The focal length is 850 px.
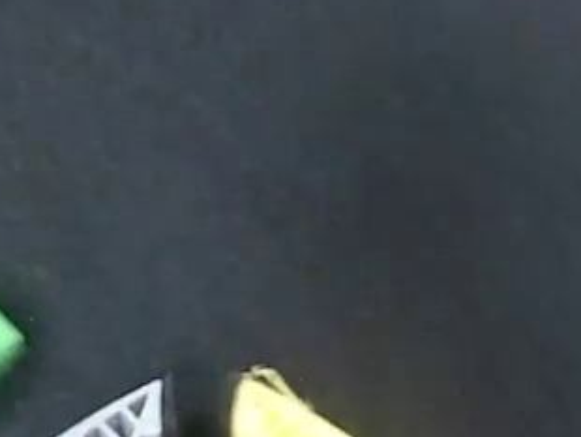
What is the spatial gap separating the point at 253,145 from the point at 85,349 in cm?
4.8

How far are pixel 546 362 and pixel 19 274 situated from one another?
93 mm

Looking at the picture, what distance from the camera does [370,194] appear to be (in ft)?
0.521

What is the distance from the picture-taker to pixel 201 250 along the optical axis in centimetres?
14.7

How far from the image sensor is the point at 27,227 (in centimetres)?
14.0

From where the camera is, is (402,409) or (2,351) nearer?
(2,351)

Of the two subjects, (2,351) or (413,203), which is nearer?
(2,351)

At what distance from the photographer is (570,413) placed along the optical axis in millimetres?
153

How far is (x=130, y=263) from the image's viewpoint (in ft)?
0.469

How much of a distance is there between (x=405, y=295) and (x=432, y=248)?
11mm

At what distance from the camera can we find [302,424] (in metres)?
0.111

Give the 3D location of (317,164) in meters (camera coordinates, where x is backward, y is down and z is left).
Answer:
(-0.158, -0.010, -0.005)

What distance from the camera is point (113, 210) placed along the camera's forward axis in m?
0.145

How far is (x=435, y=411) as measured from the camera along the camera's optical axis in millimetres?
147

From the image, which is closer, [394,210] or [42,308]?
[42,308]

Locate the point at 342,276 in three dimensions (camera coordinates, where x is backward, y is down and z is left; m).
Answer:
(-0.152, 0.010, -0.009)

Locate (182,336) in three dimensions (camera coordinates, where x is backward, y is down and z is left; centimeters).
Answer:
(-14.1, 2.0, 1.8)

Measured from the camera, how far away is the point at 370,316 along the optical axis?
150mm

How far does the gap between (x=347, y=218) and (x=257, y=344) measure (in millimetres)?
29

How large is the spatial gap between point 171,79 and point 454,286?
6.4 centimetres

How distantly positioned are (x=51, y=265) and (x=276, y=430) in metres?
0.051
